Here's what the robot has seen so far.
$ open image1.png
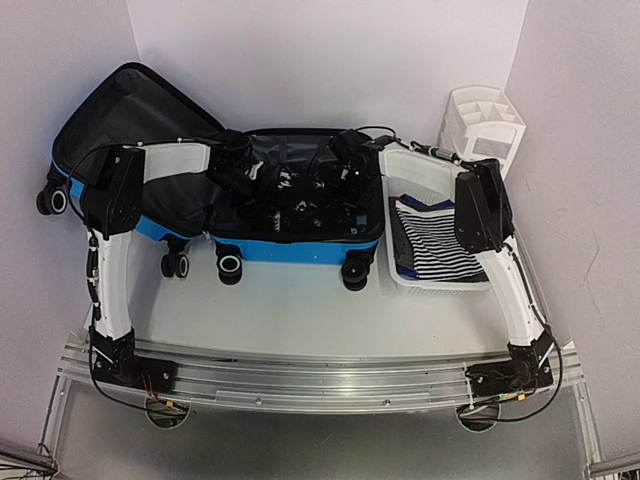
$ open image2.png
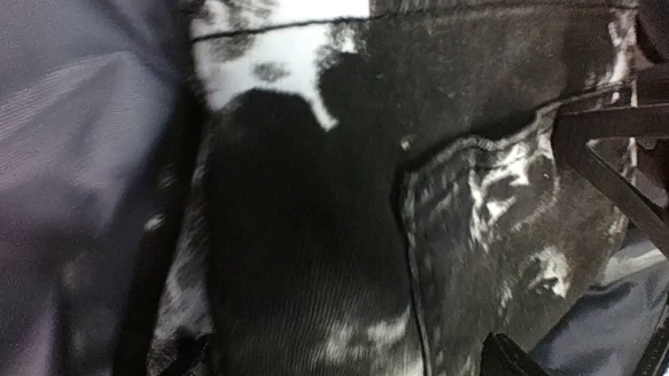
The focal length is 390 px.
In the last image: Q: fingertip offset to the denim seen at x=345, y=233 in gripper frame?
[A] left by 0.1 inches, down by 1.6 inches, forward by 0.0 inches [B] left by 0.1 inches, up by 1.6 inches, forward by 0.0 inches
B
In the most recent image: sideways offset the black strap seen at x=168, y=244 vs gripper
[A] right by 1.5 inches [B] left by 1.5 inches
B
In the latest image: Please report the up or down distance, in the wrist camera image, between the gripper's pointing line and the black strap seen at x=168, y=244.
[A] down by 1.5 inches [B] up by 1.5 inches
B
